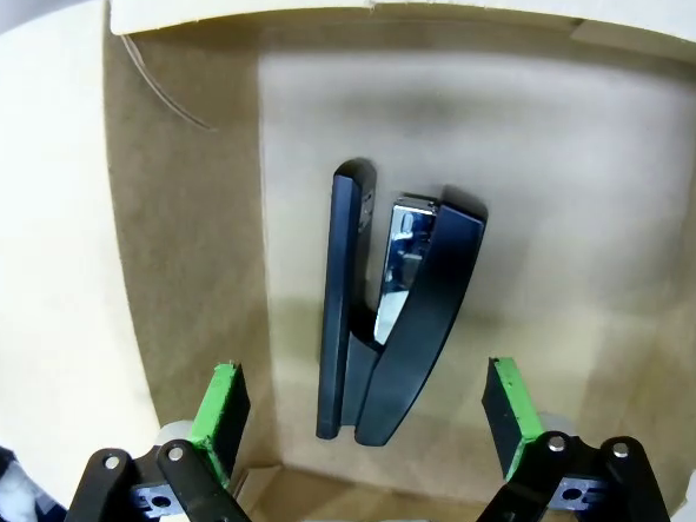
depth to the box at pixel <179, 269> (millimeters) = 142
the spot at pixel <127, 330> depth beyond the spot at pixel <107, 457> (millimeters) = 34
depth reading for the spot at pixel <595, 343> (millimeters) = 165
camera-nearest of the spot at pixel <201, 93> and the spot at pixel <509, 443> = spot at pixel <509, 443>
